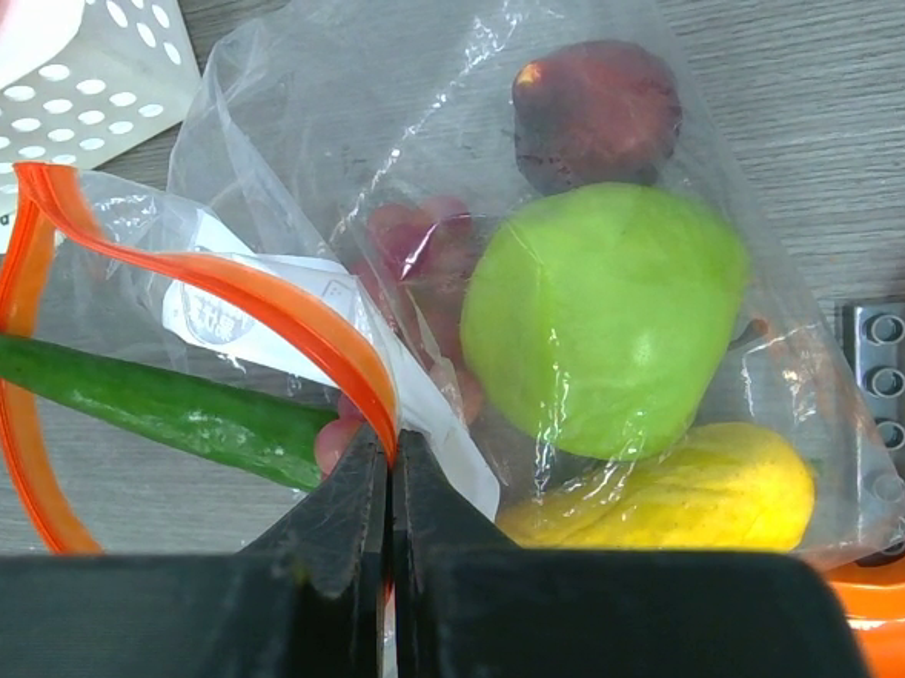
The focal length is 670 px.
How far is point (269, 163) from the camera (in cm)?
25.5
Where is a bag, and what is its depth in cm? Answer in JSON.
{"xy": [613, 326], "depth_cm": 16.4}
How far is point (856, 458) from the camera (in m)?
0.200
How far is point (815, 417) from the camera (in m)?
0.205
